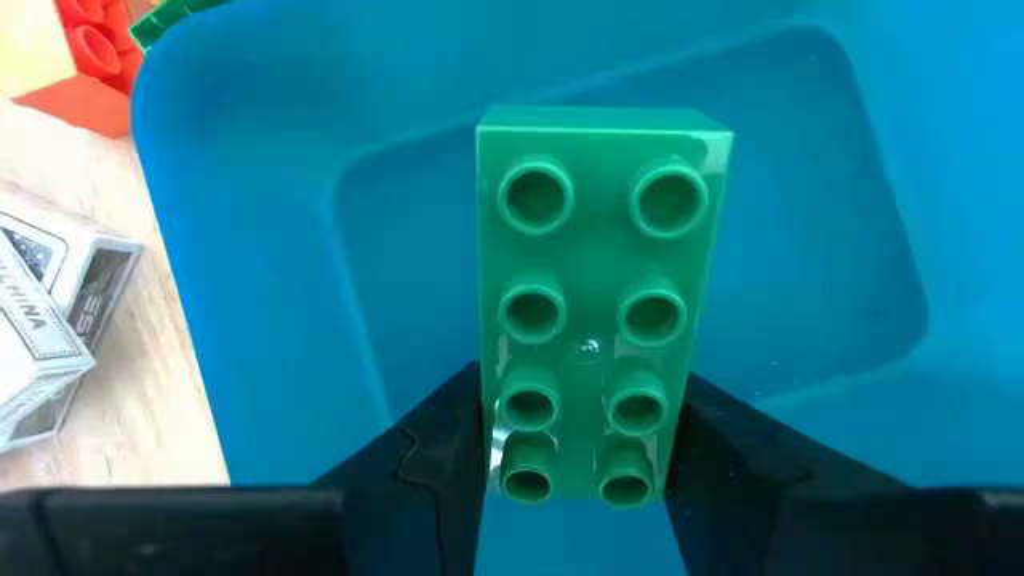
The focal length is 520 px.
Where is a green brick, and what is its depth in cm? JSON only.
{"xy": [596, 304], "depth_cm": 7.3}
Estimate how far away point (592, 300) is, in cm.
7.2
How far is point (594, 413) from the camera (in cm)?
8.1
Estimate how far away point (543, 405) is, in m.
0.080
